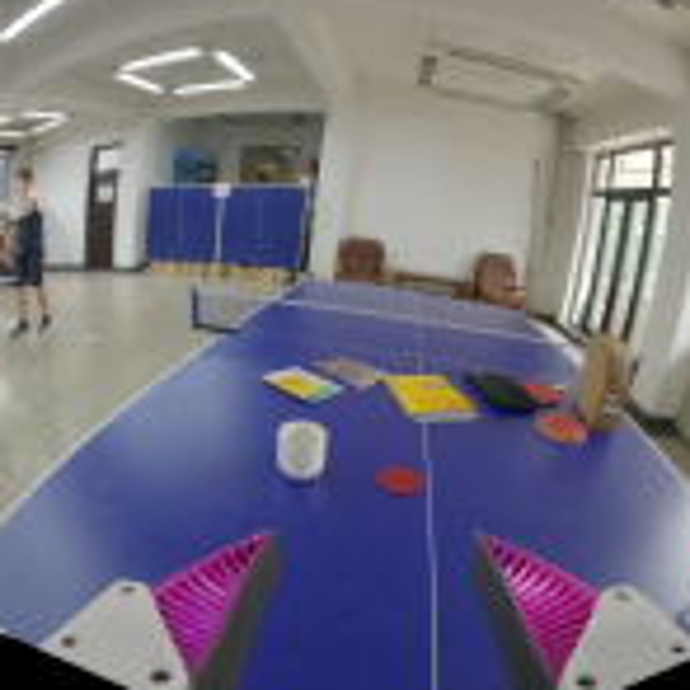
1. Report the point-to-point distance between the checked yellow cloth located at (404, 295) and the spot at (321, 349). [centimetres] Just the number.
not in this picture
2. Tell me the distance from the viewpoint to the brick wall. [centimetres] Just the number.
can't see any brick wall
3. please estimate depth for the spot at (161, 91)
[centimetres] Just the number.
501
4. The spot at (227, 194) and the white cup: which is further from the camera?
spot at (227, 194)
